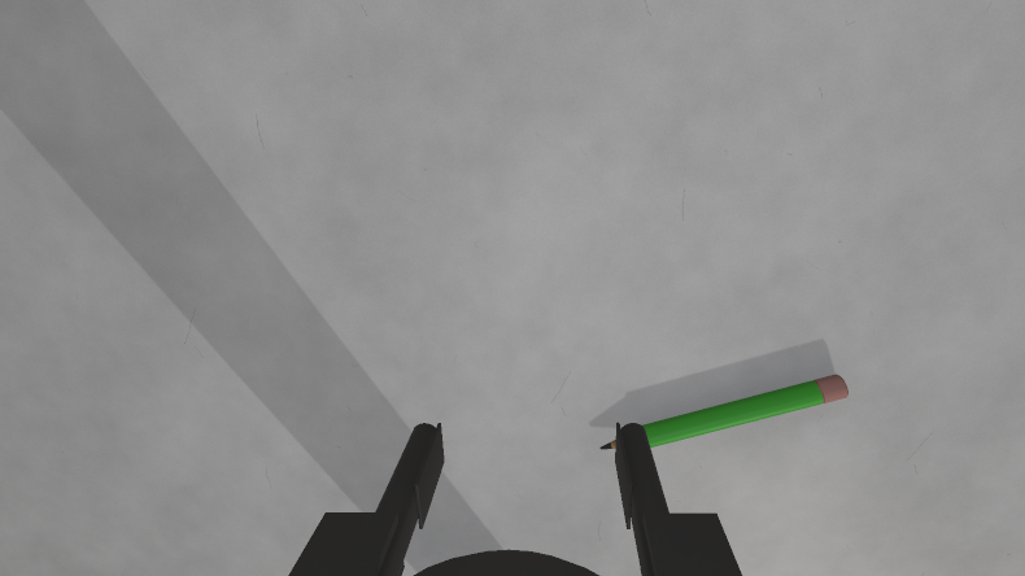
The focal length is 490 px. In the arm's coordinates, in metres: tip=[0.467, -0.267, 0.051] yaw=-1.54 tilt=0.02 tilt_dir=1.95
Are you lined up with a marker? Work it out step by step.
Marker: at (744, 410)
Going straight down, the gripper lands at: (542, 329)
Offset right in the image ≈ 0.110 m
Offset up in the image ≈ -0.042 m
Image right, in the arm's axes = (cos(yaw), sin(yaw)) = (cos(-1.54), sin(-1.54)) = (0.031, -1.000)
Image up, in the arm's axes = (-sin(yaw), cos(yaw)) = (1.000, 0.031)
Move = offset right × image right + offset up × image up = 0.110 × (0.031, -1.000) + (-0.042) × (1.000, 0.031) = (-0.039, -0.111) m
New position = tip + move = (0.467, -0.267) + (-0.039, -0.111) = (0.428, -0.378) m
Distance to move = √((-0.039)² + (-0.111)²) = 0.118 m
Lined up (within 0.02 m)? 0.118 ≥ 0.02, so no
